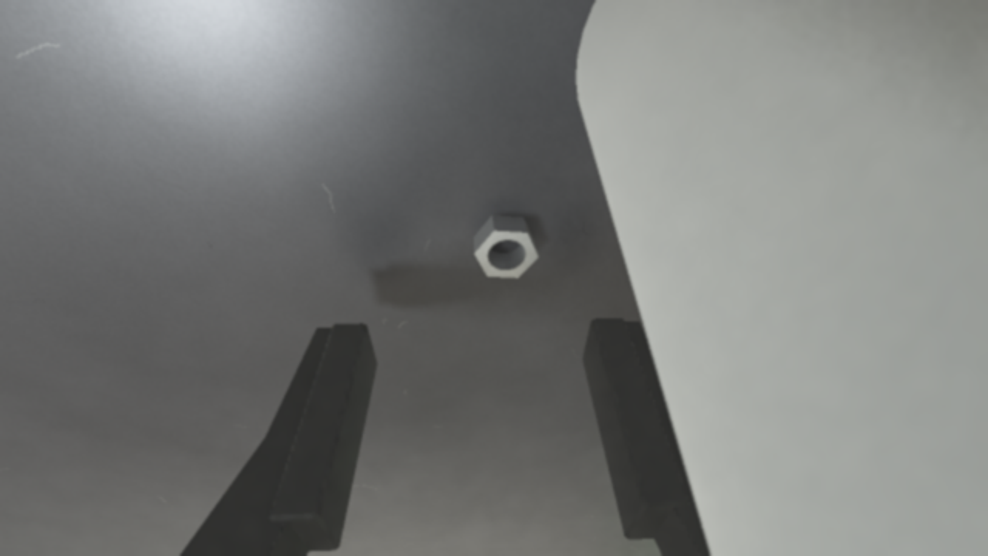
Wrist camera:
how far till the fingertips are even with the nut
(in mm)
around 17mm
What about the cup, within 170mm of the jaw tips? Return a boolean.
true
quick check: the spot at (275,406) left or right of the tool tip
left
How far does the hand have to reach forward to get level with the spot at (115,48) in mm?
around 19mm
